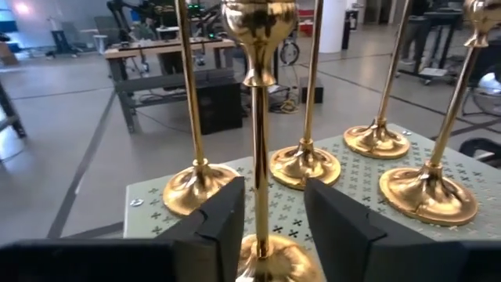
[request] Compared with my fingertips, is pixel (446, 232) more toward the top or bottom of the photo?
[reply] Bottom.
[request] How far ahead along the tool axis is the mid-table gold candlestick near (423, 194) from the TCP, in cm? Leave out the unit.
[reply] 7.0
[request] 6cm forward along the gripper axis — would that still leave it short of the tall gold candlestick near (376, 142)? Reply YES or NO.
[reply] YES.
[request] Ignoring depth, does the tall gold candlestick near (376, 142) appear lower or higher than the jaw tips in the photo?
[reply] Higher.
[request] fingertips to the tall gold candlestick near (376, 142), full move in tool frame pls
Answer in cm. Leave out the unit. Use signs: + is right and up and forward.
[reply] (11.9, -3.3, 15.2)
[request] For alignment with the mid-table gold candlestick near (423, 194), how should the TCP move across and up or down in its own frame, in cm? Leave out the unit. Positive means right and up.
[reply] (11.9, -4.6)
